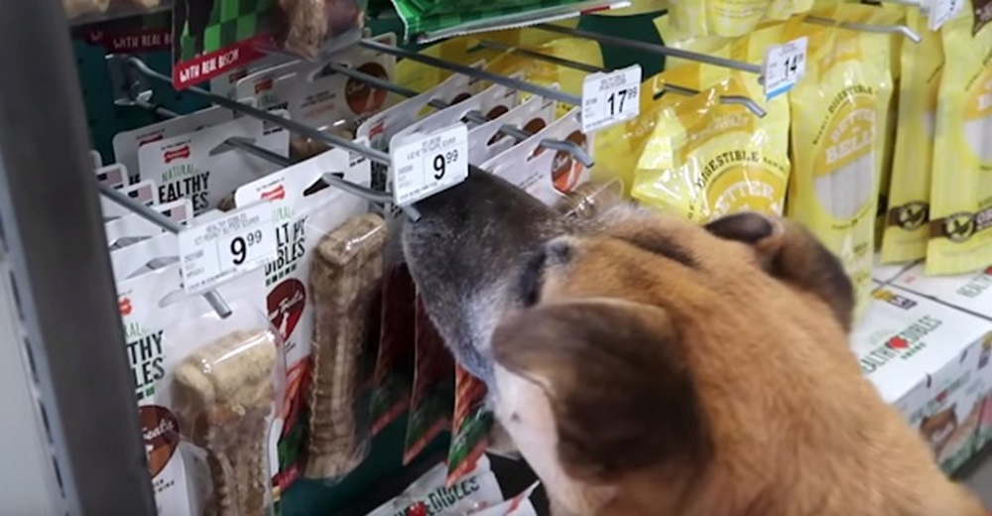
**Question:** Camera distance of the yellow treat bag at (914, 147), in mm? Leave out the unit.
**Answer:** 1716

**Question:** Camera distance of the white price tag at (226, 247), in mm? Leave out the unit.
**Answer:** 957

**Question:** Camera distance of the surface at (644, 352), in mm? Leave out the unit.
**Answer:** 876

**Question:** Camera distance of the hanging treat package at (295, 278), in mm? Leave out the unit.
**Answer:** 1056

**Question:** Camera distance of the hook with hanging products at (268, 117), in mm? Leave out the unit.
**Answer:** 1076

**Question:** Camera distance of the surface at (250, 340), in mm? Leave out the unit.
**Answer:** 1006

